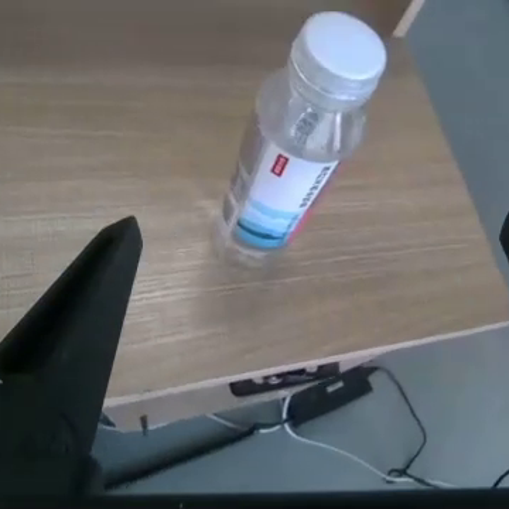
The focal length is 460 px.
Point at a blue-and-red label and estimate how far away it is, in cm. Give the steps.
Location: (287, 195)
Edge pixels: (238, 171), (305, 211)
Span in the image = sqrt((305 - 238)^2 + (211 - 171)^2) = 78 px
Physical span: about 4.5 cm
Distance from the camera = focal length * physical span / span in the image = 460 * 4.5 / 78 = 26.5 cm
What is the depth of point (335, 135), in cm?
21.7
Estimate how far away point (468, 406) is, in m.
1.20
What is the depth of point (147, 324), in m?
0.32
